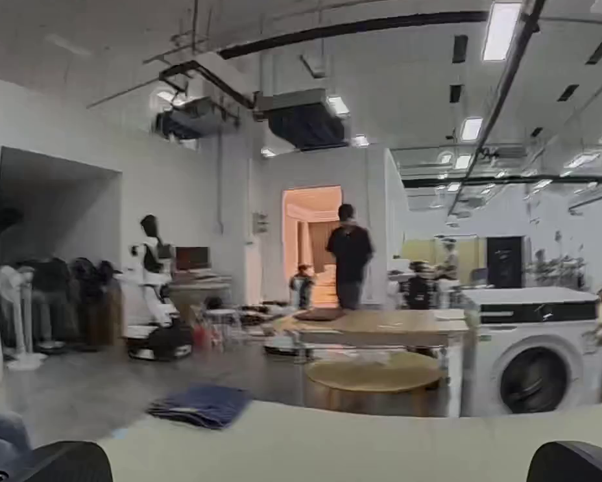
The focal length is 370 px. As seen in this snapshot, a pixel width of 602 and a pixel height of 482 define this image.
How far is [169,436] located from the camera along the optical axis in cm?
88.2

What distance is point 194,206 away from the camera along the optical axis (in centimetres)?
638.1

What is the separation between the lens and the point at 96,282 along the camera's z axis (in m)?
4.29

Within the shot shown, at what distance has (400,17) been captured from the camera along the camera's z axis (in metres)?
3.77

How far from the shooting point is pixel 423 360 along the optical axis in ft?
6.73

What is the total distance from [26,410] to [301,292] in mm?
2871

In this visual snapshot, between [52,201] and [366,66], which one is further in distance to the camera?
[366,66]

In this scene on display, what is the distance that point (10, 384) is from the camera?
2.61 m

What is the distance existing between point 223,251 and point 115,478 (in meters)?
6.04

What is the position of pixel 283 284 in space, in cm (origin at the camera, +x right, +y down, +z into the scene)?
(-34.1, 83.0, 697.5)

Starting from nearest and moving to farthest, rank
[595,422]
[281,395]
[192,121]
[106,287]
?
[595,422], [281,395], [106,287], [192,121]

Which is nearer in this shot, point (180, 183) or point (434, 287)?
point (434, 287)

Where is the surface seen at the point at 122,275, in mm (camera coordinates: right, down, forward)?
(-1982, 357, 3805)

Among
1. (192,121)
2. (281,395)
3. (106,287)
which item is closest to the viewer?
(281,395)

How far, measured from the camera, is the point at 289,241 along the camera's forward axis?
7.18 meters

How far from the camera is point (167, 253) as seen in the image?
3.95 metres

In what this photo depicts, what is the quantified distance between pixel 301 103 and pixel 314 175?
6.079 ft

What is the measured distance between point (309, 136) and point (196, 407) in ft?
19.13

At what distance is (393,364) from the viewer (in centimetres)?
202.3

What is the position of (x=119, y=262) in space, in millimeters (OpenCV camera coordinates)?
(-2527, 266, 4745)

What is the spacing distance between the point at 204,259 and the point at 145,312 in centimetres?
190.5

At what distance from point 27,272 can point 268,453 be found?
3937mm

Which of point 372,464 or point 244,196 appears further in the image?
point 244,196
